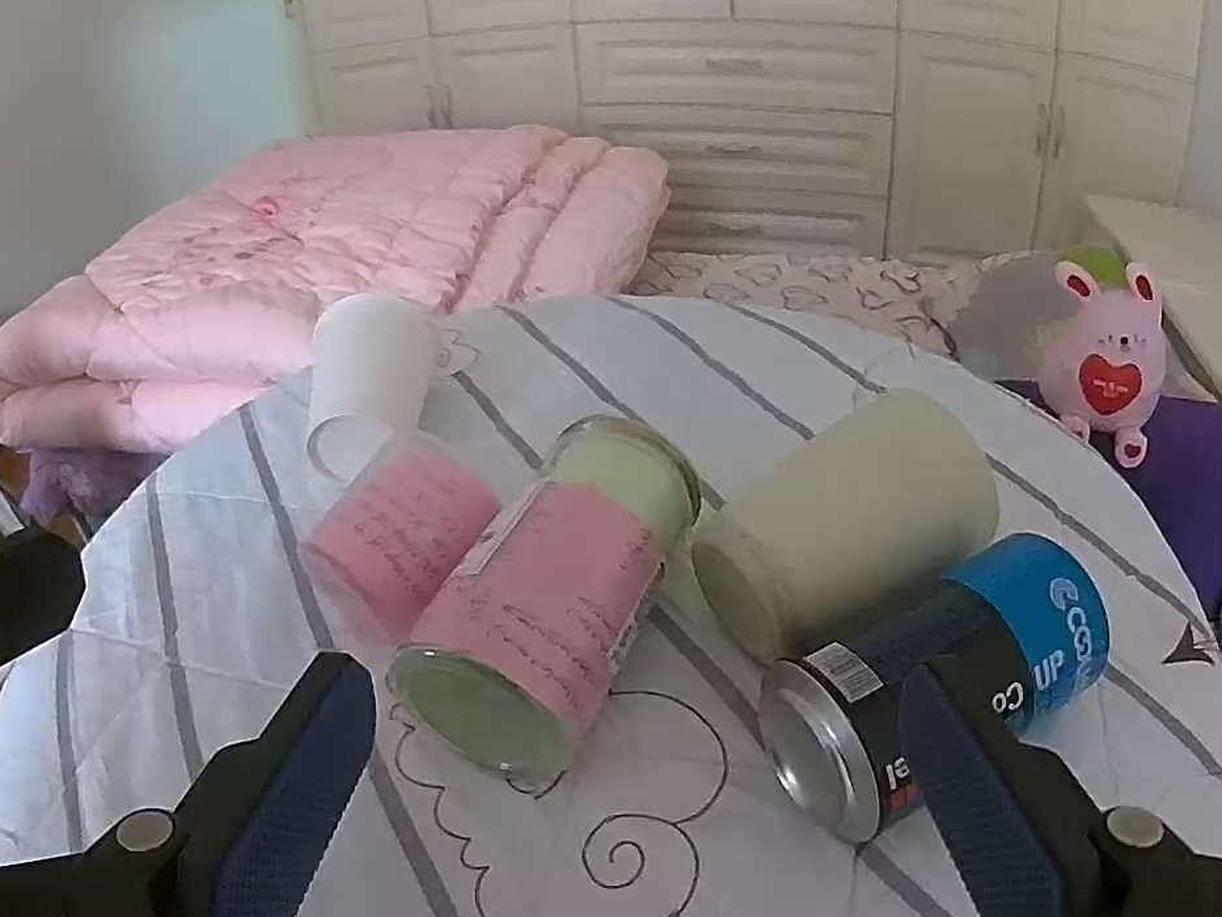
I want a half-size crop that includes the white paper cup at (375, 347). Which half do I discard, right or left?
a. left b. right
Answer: b
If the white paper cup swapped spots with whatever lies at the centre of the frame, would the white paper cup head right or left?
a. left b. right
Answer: b
